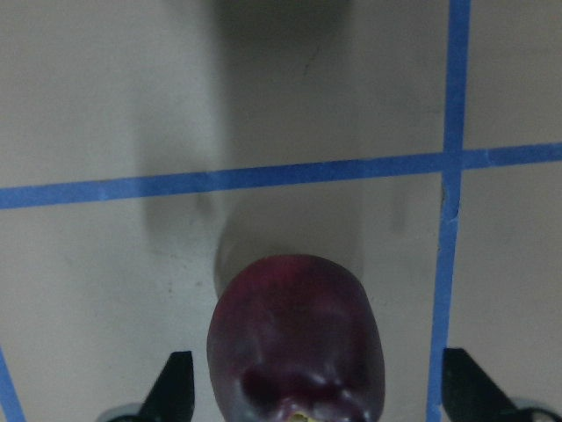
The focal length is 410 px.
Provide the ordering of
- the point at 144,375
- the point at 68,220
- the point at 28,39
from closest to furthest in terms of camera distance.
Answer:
the point at 28,39, the point at 68,220, the point at 144,375

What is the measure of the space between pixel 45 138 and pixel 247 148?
0.276 ft

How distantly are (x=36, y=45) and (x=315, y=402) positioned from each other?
17.2cm

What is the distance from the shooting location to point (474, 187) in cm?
19.9

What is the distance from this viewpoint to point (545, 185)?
203 millimetres

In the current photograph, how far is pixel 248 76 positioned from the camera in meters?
0.171

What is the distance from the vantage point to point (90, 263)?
0.190 meters

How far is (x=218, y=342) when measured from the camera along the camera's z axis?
0.169m

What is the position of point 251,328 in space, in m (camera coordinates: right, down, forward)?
(-0.013, 0.046, 0.157)

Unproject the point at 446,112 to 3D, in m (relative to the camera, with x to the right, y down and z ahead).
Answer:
(0.073, -0.045, 0.184)

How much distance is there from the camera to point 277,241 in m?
0.197

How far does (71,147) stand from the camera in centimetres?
17.2

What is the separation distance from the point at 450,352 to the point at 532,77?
5.14 inches

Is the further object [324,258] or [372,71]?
[324,258]

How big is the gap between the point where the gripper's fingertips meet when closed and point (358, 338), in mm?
19

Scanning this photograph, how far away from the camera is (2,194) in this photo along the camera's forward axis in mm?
175

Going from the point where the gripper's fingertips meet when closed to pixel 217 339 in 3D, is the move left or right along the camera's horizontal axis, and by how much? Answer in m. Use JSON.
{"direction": "left", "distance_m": 0.040}

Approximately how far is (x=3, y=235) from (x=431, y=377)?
0.234 m

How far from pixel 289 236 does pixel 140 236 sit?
0.228ft

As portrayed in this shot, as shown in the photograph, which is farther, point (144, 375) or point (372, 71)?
point (144, 375)

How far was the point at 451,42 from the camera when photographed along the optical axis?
0.175 m

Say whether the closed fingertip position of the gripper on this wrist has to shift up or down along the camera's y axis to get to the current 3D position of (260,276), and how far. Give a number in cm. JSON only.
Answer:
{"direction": "up", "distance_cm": 3.1}

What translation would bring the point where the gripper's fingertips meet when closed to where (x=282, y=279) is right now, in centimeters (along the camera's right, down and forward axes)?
(-1.3, -3.0, 0.6)

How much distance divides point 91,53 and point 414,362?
22.3 cm

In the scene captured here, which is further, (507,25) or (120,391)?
(120,391)

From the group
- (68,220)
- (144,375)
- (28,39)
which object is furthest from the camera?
(144,375)

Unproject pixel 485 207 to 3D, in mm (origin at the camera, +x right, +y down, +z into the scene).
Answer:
(100, -1, 203)
